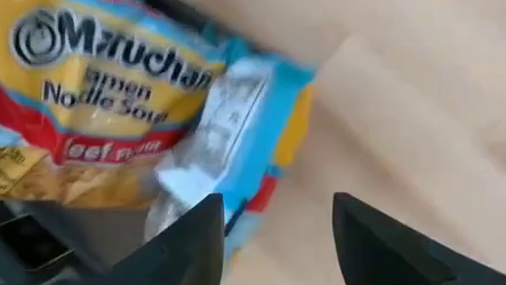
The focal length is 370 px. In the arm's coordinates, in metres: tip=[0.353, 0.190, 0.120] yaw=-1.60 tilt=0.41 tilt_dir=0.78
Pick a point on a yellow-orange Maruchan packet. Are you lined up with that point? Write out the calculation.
Yellow-orange Maruchan packet: at (58, 78)
Where the gripper would land: (326, 155)
Gap right in the picture ≈ -0.095 m
Gap up in the picture ≈ 0.040 m
Picture right, in the arm's axes = (cos(yaw), sin(yaw)) = (cos(-1.60), sin(-1.60)) = (-0.029, -1.000)
Picture up, in the arm's axes = (-sin(yaw), cos(yaw)) = (1.000, -0.029)
Move = gap right × picture right + gap up × picture up = -0.095 × (-0.029, -1.000) + 0.040 × (1.000, -0.029) = (0.043, 0.094) m
New position = tip + move = (0.353, 0.190) + (0.043, 0.094) = (0.396, 0.284) m
Distance to move = √(0.043² + 0.094²) = 0.103 m
Lined up (within 0.02 m)? 0.103 ≥ 0.02, so no
